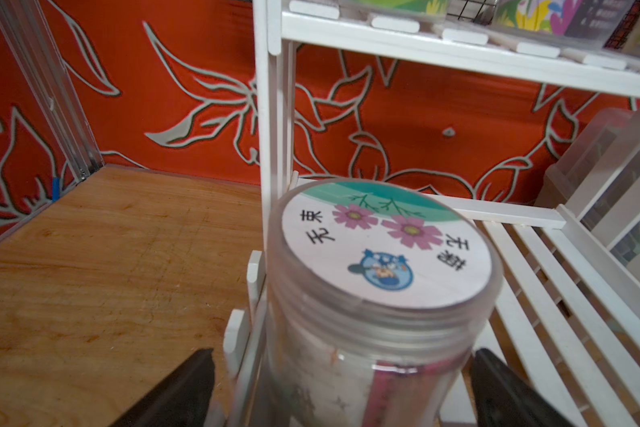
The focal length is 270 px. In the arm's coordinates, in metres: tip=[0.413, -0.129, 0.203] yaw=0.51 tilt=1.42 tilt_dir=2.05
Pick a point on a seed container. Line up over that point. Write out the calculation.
Seed container: at (383, 245)
Spot straight below the gripper: (339, 360)
Error right in the image ≈ 0.011 m
Error up in the image ≈ 0.024 m
Image right, in the arm's axes = (cos(yaw), sin(yaw)) = (cos(0.51), sin(0.51)) = (0.873, 0.488)
Image up, in the arm's axes = (-sin(yaw), cos(yaw)) = (-0.488, 0.873)
Move = error right × image right + error up × image up = 0.011 × (0.873, 0.488) + 0.024 × (-0.488, 0.873) = (-0.002, 0.026) m
Target = tip + move = (0.413, -0.129) + (-0.002, 0.026) = (0.411, -0.103) m
Length of the move = √((-0.002)² + 0.026²) = 0.026 m
Lined up to begin with (within 0.02 m)? 0.026 ≥ 0.02, so no
